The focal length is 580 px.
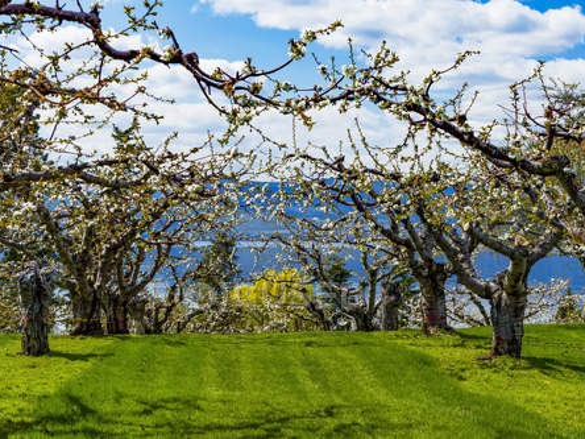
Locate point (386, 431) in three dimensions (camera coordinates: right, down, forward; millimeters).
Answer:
(1759, 3980, 11097)

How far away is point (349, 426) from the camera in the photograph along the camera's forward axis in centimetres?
1145

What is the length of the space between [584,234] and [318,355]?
11.0m

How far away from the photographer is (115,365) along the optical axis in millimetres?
16870

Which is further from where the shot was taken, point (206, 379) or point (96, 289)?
point (96, 289)

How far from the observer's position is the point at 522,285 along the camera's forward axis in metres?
17.4

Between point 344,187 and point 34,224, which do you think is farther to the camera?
point 34,224

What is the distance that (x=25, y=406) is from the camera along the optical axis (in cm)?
1171

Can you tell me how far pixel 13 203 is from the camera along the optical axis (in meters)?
14.8

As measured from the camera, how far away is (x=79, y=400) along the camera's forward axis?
494 inches

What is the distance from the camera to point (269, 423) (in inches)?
455

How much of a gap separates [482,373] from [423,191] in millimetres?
7163

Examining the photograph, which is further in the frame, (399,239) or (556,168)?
(399,239)

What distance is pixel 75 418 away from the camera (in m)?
11.1

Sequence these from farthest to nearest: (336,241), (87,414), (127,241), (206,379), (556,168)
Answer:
(336,241), (127,241), (206,379), (87,414), (556,168)

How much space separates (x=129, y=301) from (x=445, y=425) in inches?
754

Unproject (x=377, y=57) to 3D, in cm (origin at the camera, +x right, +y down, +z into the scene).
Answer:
(103, -197, 718)

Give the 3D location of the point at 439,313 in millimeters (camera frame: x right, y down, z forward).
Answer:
(6088, 3891, 24731)

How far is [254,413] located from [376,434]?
276 cm

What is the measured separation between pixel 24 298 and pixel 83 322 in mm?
6704

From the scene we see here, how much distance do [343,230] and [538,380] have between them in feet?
37.6

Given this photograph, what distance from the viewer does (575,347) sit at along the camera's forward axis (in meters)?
22.2

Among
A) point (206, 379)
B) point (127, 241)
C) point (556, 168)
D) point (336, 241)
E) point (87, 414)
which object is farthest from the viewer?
point (336, 241)
